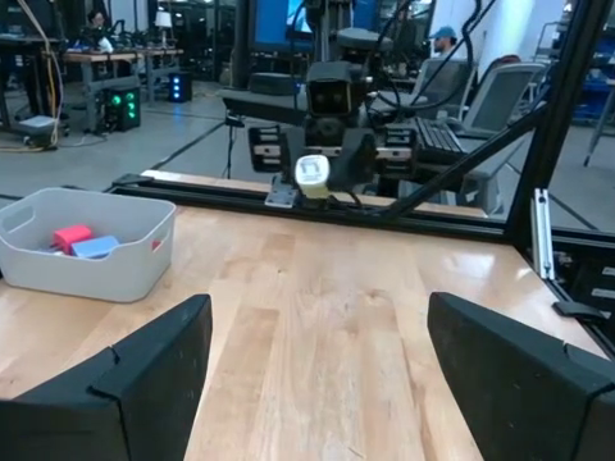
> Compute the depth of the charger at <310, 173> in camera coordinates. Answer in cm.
39.0 centimeters
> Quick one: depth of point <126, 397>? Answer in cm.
6.0 centimeters
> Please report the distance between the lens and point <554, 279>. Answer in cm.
63.4 centimeters
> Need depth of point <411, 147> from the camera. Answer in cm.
43.3 centimeters
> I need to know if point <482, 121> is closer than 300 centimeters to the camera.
yes
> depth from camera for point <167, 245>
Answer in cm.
53.0 centimeters
